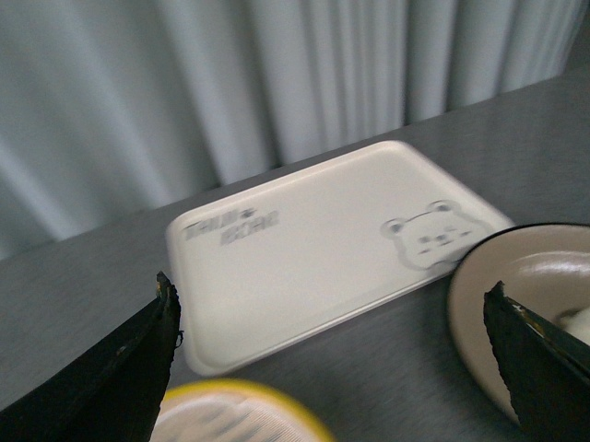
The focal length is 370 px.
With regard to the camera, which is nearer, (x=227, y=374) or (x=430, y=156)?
(x=227, y=374)

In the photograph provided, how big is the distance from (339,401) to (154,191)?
0.425 meters

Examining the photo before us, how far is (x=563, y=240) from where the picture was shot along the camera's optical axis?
348mm

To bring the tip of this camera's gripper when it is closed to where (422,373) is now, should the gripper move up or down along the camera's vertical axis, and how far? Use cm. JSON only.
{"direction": "down", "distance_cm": 10.7}

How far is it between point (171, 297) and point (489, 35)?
2.262 ft

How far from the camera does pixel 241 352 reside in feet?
1.184

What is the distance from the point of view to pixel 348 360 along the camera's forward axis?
338mm

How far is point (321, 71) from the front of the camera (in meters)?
0.543

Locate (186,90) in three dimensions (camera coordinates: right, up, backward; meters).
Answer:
(-0.151, 0.190, -0.511)

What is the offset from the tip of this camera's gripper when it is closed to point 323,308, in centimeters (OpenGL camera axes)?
(2.1, -6.5, -28.5)

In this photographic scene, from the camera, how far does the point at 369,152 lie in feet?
1.996

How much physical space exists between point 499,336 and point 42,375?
456 millimetres

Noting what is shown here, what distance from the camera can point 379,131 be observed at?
656 millimetres

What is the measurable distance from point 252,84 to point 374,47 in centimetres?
19.4

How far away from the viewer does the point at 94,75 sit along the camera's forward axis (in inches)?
18.01

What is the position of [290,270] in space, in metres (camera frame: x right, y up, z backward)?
(-0.005, -0.052, -0.439)

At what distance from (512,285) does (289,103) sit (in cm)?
38.9

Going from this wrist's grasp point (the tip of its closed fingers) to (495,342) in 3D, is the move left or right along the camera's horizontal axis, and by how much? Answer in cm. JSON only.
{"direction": "right", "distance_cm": 4.2}

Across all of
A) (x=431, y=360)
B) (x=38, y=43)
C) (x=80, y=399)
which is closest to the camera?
(x=80, y=399)

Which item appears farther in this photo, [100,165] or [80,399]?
[100,165]

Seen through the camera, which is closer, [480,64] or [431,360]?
[431,360]

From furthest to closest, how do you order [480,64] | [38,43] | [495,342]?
[480,64]
[38,43]
[495,342]

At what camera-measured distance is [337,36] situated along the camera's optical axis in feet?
1.705

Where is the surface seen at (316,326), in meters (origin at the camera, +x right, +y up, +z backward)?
(0.022, -0.101, -0.372)

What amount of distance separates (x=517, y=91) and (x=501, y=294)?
0.747 m

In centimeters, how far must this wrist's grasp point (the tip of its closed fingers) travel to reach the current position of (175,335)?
4.1

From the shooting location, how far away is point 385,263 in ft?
1.387
